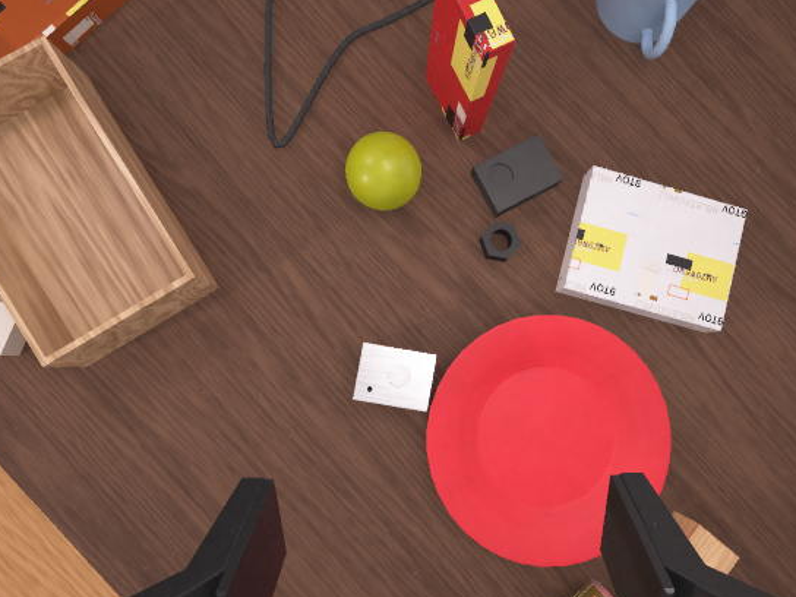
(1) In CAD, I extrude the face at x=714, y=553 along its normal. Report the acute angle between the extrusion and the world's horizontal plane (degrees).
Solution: 90
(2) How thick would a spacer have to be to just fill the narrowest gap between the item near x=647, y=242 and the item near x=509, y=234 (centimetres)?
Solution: 5
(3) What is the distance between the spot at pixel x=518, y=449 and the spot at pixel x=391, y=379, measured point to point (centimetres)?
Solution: 14
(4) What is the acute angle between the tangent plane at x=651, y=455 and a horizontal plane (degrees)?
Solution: 17
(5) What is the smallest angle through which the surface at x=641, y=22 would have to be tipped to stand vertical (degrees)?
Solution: 0
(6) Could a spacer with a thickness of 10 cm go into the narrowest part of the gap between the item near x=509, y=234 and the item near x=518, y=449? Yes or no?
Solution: no
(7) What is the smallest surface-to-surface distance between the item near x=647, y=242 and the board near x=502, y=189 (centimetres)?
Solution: 2
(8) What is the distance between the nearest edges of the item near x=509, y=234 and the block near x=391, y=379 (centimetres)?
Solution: 10
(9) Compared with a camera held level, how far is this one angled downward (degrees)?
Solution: 83
